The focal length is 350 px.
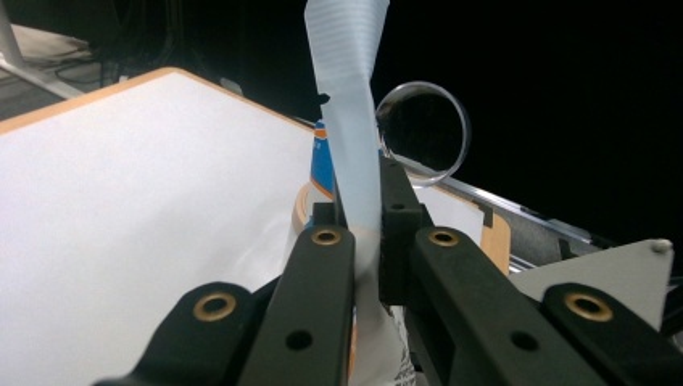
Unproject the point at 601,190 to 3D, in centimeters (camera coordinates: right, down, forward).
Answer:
(95.6, -1.1, 127.5)

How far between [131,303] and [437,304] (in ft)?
0.906

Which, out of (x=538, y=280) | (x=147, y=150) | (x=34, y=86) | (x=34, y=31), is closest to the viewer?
(x=538, y=280)

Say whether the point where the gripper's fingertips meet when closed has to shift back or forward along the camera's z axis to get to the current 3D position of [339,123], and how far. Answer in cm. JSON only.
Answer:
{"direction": "back", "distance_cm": 2.8}

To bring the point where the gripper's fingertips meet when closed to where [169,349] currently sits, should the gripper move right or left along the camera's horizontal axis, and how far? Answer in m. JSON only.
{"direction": "left", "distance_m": 0.035}

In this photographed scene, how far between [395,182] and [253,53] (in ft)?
4.999

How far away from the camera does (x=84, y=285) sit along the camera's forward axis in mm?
267

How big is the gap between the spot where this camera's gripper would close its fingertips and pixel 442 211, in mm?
358

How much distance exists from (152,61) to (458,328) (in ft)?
6.205

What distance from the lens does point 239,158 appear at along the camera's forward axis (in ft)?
1.391

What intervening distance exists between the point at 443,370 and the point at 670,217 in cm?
163.0

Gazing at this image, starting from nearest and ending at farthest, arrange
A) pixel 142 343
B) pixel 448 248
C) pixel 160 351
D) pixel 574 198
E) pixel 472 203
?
pixel 160 351
pixel 448 248
pixel 142 343
pixel 472 203
pixel 574 198

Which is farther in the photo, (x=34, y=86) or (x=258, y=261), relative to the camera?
(x=34, y=86)

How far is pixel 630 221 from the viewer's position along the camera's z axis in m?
1.295

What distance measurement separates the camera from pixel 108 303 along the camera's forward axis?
26.2 centimetres

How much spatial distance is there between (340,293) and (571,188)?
1.530 meters

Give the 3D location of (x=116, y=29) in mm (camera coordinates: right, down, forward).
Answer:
(-1018, -744, 1571)

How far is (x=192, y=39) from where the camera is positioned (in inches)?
58.12

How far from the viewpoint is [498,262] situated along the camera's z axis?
42.0cm

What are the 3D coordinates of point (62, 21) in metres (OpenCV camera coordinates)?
(-1.296, -0.799, 1.611)

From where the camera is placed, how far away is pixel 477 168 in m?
1.403

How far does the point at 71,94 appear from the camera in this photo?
1.494 metres

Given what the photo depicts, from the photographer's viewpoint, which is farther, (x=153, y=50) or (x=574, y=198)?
(x=153, y=50)

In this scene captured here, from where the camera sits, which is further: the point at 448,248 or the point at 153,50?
the point at 153,50

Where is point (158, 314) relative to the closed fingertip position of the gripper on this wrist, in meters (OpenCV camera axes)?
(-0.149, 0.090, 0.153)

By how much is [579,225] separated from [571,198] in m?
0.141

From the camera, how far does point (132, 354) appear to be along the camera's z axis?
0.241m
